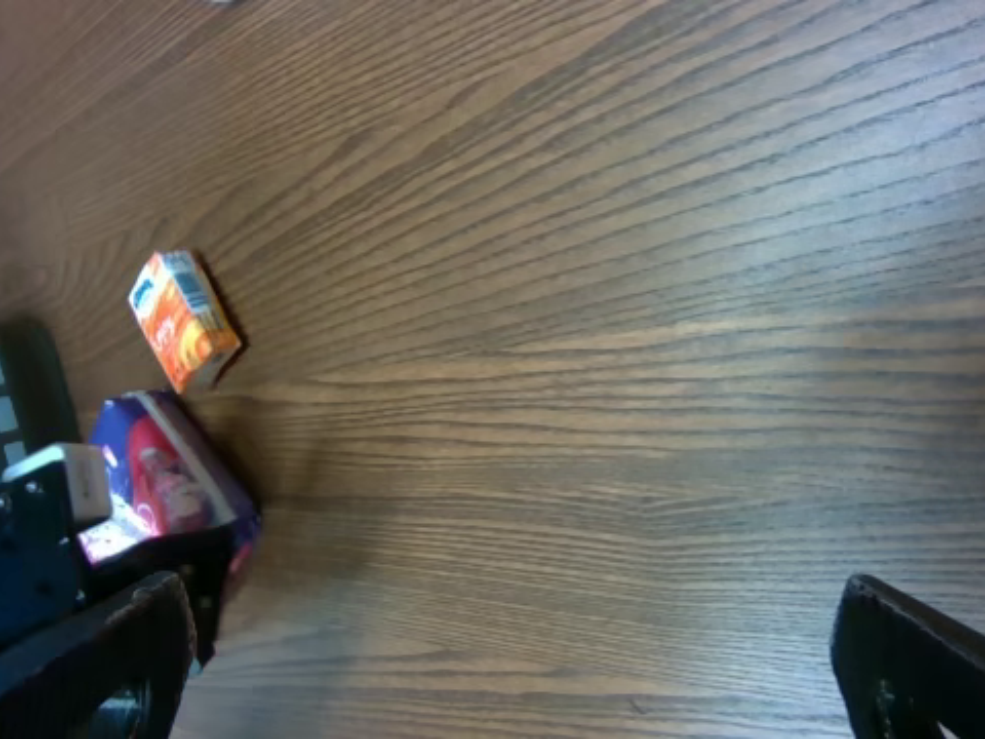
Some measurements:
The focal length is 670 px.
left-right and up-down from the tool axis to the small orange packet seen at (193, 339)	Left: 189 millimetres; down: 78 millimetres.
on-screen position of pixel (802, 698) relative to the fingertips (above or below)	Below.
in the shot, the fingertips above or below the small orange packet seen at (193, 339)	Below.
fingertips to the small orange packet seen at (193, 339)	357 millimetres.
